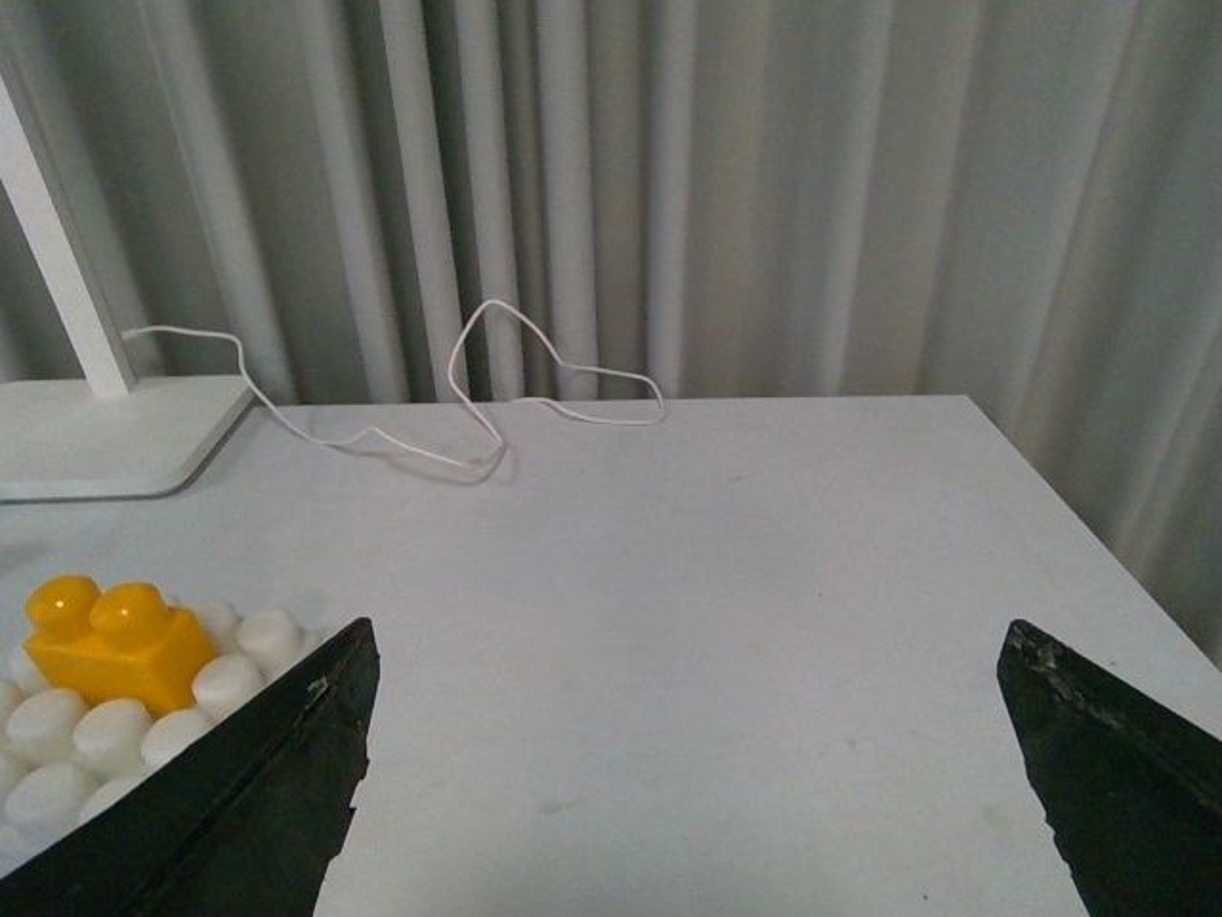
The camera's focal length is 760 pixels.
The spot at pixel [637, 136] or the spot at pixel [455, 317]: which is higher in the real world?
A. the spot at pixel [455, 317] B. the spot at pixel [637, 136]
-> B. the spot at pixel [637, 136]
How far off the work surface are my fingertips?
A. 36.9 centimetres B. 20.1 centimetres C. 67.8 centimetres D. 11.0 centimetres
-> B. 20.1 centimetres
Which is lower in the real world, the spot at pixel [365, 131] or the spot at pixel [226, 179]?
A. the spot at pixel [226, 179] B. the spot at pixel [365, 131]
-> A. the spot at pixel [226, 179]
